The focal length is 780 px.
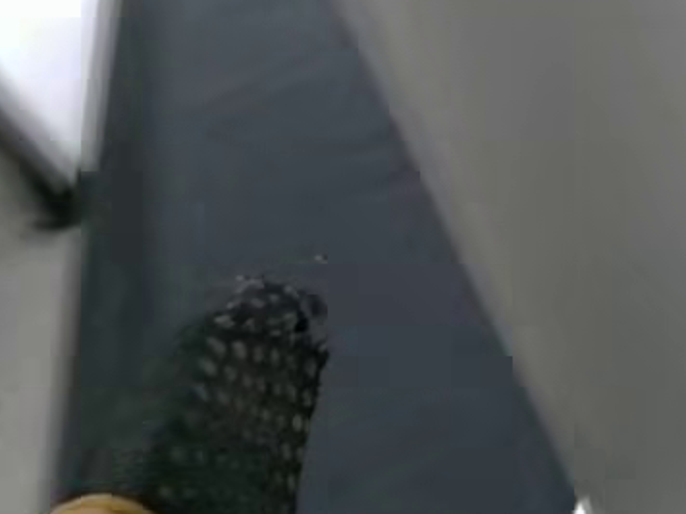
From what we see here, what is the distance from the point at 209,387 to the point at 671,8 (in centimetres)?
5.4

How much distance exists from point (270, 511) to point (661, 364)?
1.57 inches

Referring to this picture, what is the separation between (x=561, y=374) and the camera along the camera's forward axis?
72 mm

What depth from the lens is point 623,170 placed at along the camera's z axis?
0.055 m

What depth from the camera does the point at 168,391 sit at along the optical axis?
7.7 cm

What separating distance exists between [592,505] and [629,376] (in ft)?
0.101

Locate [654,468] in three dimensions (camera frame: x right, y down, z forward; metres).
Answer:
(0.032, 0.022, 0.077)

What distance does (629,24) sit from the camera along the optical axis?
0.049 meters

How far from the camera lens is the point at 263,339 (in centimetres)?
8.6

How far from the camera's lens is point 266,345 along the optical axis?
87mm

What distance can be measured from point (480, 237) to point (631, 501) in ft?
0.131

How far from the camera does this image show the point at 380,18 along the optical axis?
5.5 centimetres

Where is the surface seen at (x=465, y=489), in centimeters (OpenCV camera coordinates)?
(3.5, 6.6, 22.1)

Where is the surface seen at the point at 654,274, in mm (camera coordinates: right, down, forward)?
(25, 1, 60)

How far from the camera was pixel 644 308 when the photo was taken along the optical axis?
0.204 feet

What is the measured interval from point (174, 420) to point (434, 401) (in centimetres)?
17.7

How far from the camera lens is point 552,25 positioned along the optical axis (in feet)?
0.162
